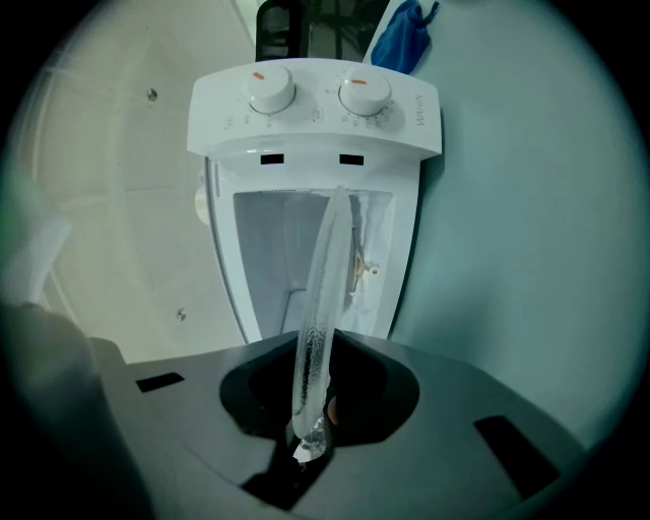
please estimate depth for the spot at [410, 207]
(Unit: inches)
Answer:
7.4
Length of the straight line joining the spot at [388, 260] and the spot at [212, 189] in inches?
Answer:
9.5
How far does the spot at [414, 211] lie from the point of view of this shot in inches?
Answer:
7.5
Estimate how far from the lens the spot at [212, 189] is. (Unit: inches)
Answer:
5.3
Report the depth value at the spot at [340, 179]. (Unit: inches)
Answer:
6.3
